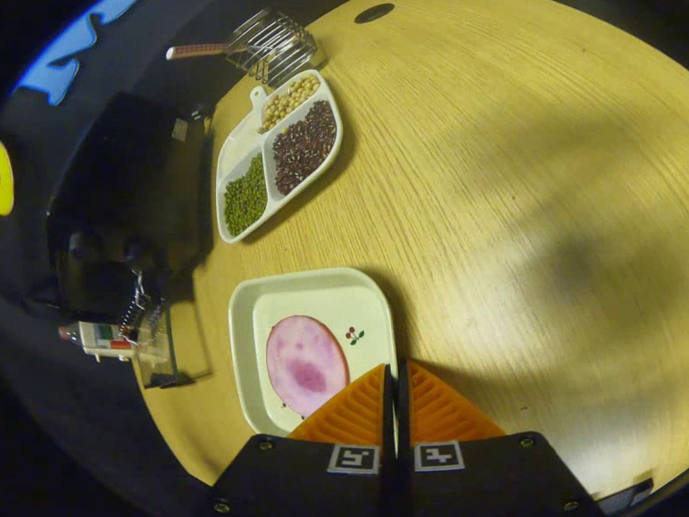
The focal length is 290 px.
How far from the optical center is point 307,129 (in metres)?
0.196

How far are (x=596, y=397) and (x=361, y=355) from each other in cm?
12.8

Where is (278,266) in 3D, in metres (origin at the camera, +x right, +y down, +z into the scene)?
(-0.049, 0.007, 0.210)

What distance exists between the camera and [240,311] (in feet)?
0.704

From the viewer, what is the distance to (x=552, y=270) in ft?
0.330

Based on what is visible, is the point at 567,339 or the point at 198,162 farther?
the point at 198,162

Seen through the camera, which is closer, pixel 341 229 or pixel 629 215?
pixel 629 215

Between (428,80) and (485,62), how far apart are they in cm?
4.3

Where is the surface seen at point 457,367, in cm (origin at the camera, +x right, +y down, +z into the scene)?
(5.2, 6.1, 12.2)

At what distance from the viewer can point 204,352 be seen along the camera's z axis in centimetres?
28.8

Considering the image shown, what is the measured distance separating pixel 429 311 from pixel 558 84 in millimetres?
166

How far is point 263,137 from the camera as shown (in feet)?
0.737

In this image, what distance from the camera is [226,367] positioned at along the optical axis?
0.253 metres

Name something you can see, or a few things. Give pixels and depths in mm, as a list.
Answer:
- divided dish [238, 153]: 255 mm
- worktop [533, 188]: 109 mm
- plate [314, 296]: 182 mm

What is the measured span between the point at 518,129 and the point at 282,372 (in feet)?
0.751

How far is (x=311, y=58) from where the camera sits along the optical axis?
0.710 feet

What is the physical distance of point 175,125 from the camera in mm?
301
